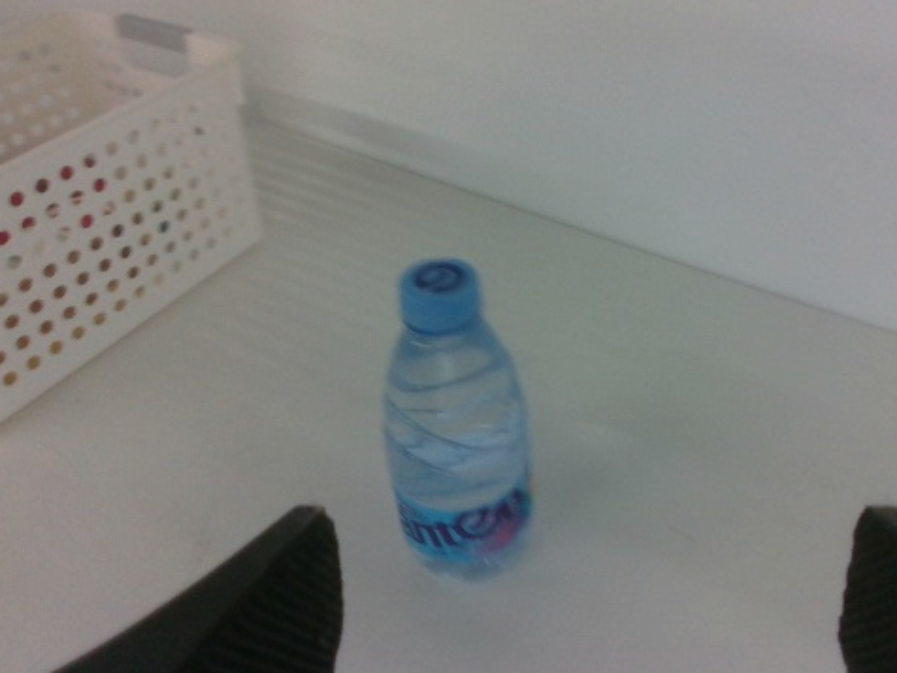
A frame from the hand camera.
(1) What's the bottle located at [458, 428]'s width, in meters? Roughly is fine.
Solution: About 0.06 meters.
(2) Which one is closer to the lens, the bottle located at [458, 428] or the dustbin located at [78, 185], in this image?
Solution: The bottle is closer.
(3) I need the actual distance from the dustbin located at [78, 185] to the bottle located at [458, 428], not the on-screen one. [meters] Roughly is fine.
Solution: Approximately 0.30 meters.
